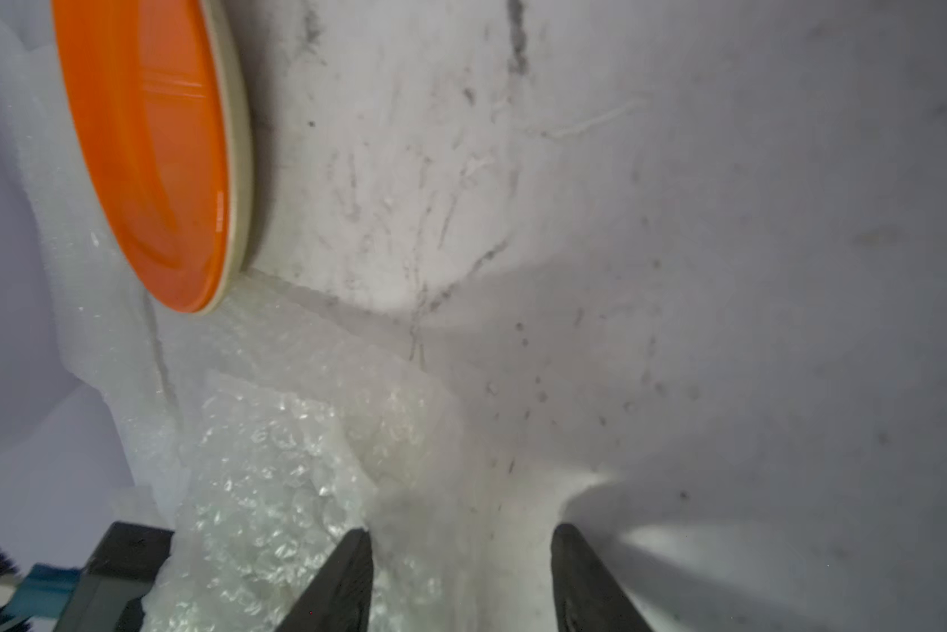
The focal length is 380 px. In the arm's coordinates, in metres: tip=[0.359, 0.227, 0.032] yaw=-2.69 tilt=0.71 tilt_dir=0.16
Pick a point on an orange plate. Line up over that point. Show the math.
Orange plate: pixel (134, 48)
Spot straight below the gripper: (504, 506)
Error right in the picture ≈ -0.181 m
Error up in the picture ≈ 0.141 m
Picture right, in the arm's axes = (cos(yaw), sin(yaw)) = (cos(-2.69), sin(-2.69)) = (-0.900, -0.436)
Picture up, in the arm's axes = (-sin(yaw), cos(yaw)) = (0.436, -0.900)
Move = error right × picture right + error up × picture up = -0.181 × (-0.900, -0.436) + 0.141 × (0.436, -0.900) = (0.224, -0.048) m
Target = tip + move = (0.359, 0.227) + (0.224, -0.048) = (0.583, 0.179) m
Length of the move = √(0.224² + (-0.048)²) = 0.229 m
Lined up before the move (within 0.02 m)? 0.229 ≥ 0.02, so no
